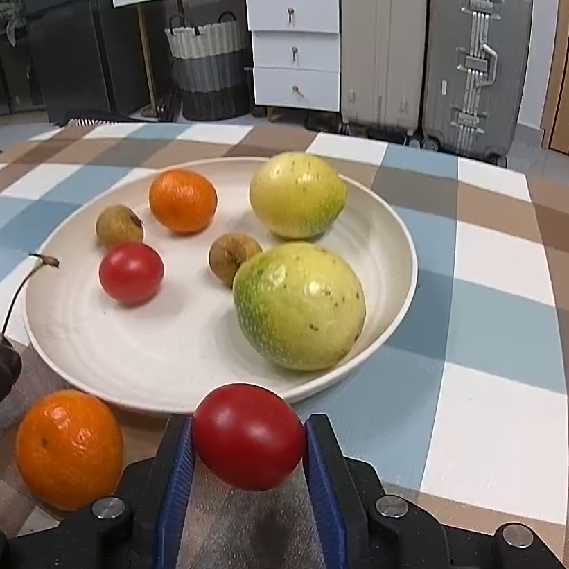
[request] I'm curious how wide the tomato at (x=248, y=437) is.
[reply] 3.1 centimeters
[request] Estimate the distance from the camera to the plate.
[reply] Depth: 20.7 centimeters.
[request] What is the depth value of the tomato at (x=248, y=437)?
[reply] Estimated at 10.7 centimeters.
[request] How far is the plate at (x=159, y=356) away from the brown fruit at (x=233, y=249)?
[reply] ~6.6 centimeters
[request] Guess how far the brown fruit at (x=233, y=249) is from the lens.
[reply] 21.9 centimeters.
